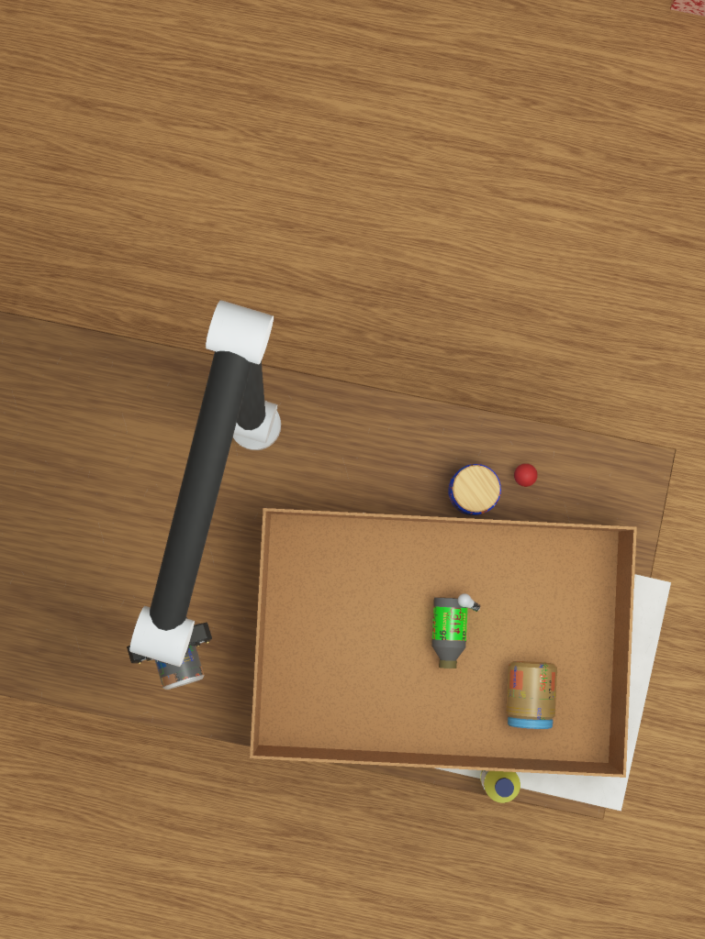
In the real scene, the bulb at (468, 602) and point (428, 754) are separated by 0.9ft, point to point.
Seen from the camera, the ball at (525, 475) lies at a depth of 9.9ft.
In camera coordinates, the bulb at (468, 602) has a depth of 9.7ft.
Measured from the camera, the jar at (531, 694) is 9.7ft away.
The estimated depth of point (380, 495) from the camera is 10.0ft.
Point (428, 754) sits 9.9ft from the camera.
